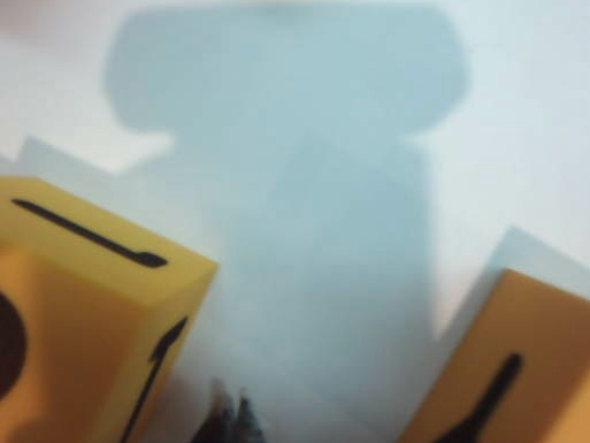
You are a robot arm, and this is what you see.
What's the range from the camera to pixel (158,302)? Round it.
=> Around 8 cm.
Depth estimate for pixel (541,418), please. Round it.
=> 8 cm or so.
Estimate, in the real 3D scene, the distance from pixel (158,302) to pixel (297,65). Round it.
=> My estimate is 7 cm.
